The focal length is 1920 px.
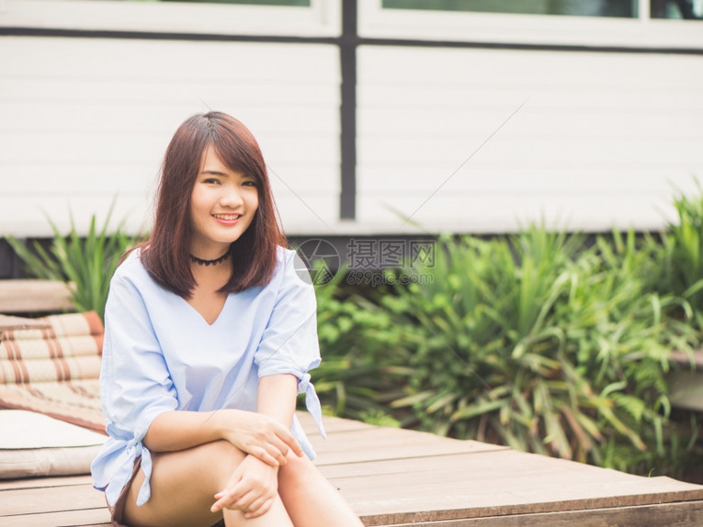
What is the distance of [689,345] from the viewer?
911cm

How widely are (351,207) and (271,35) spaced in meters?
1.02

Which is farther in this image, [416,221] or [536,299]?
[416,221]

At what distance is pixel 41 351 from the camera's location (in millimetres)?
7610

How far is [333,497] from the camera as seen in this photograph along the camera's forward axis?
12.4 ft

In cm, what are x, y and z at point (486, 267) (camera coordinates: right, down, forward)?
(64, 2, 907)

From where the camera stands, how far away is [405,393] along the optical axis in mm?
8975

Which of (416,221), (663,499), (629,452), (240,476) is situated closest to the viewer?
(240,476)

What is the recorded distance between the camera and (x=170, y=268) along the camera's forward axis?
3983mm

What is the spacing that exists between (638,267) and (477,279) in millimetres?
1307

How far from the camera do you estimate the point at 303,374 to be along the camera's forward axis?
4095 mm

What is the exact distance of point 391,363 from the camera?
916 centimetres

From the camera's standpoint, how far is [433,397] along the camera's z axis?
8.56 meters

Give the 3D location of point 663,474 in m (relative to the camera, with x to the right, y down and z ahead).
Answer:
(1.41, 0.95, 8.69)

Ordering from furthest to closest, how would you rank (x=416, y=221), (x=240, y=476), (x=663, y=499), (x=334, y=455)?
(x=416, y=221)
(x=334, y=455)
(x=663, y=499)
(x=240, y=476)

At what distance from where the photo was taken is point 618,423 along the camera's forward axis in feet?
27.0

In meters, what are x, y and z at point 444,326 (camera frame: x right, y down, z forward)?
(0.42, 0.28, 8.69)

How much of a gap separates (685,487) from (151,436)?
163 cm

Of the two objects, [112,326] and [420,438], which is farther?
[420,438]

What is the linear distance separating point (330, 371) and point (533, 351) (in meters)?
1.02

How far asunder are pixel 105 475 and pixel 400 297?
19.2ft

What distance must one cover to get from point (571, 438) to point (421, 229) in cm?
212

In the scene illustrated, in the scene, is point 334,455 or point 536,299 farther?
point 536,299
